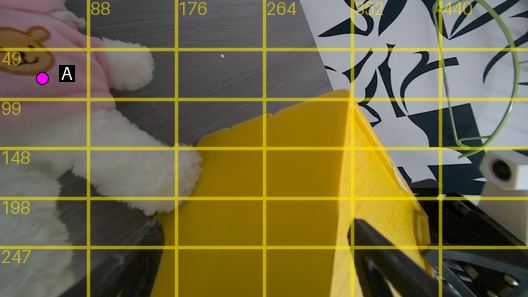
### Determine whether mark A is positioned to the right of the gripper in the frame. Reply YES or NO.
NO

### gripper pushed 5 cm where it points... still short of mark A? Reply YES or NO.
YES

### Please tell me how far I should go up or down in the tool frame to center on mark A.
5.0 cm up

